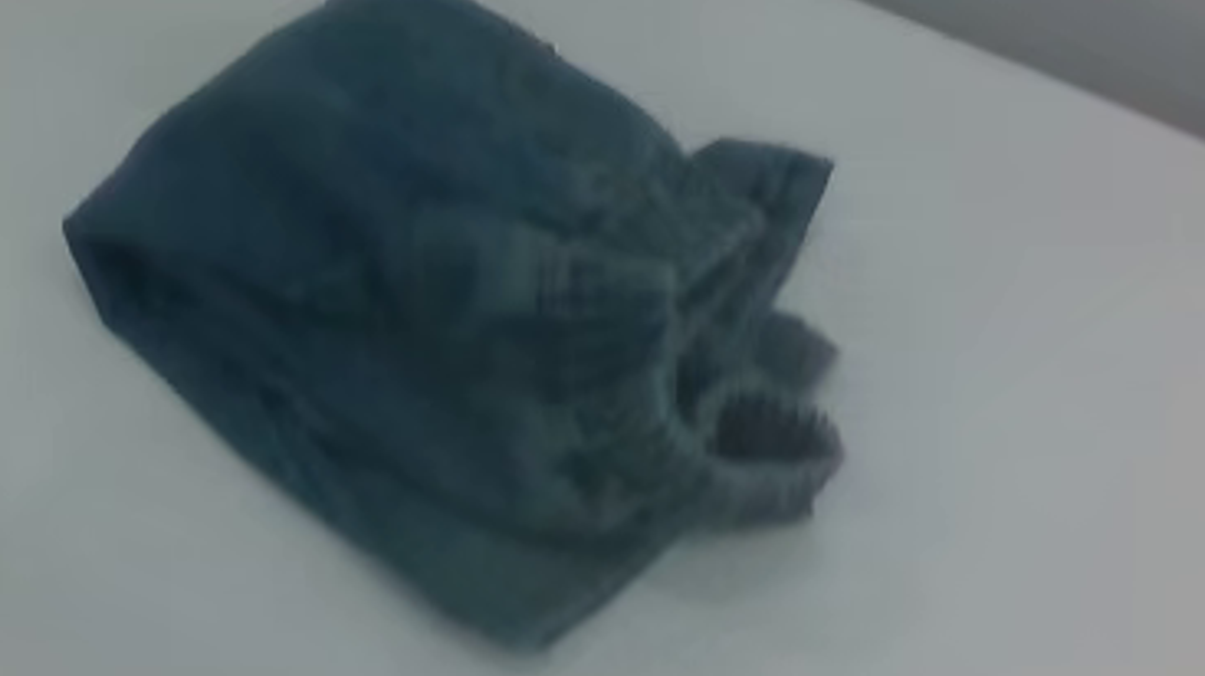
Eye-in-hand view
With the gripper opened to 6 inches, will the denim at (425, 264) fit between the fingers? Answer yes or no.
no
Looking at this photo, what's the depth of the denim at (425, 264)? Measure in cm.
about 67.3 centimeters
